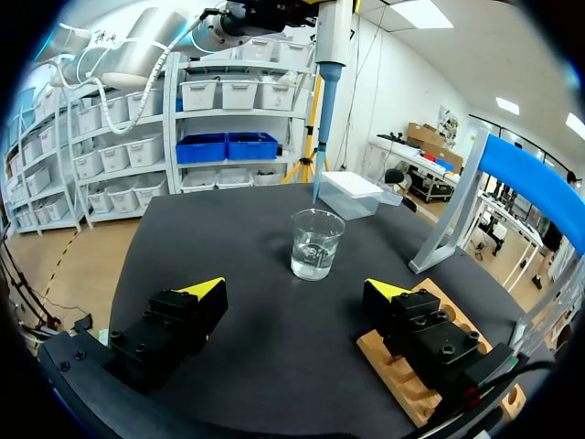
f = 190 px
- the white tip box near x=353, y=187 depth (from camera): 406 millimetres
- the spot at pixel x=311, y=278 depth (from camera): 256 millimetres
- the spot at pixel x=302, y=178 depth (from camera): 1767 millimetres
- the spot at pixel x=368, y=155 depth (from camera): 2453 millimetres
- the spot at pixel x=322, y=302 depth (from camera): 228 millimetres
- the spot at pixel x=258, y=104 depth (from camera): 1403 millimetres
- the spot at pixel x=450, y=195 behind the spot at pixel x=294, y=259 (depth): 2606 millimetres
